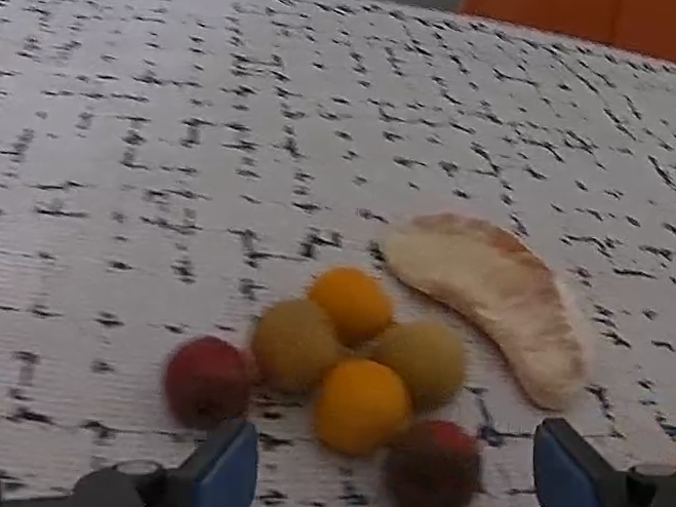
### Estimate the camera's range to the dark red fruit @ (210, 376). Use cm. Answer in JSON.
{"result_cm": 18.6}

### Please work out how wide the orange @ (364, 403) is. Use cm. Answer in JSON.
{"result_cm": 2.3}

